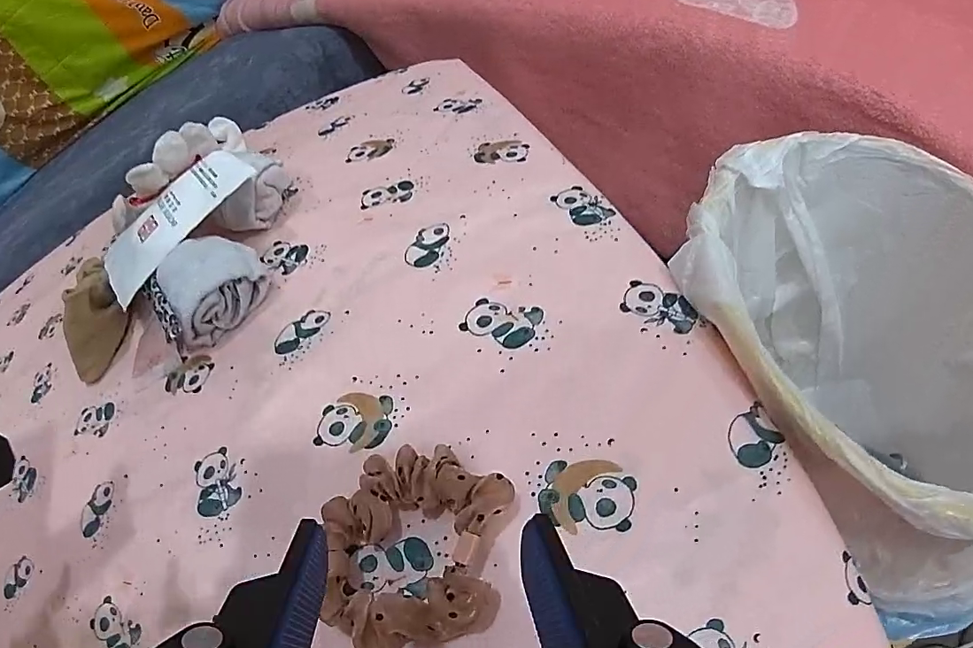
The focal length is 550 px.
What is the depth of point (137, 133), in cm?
65.6
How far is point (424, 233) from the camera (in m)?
0.28
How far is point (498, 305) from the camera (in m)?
0.24
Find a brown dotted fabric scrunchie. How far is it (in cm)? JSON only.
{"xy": [461, 605], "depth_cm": 16.3}
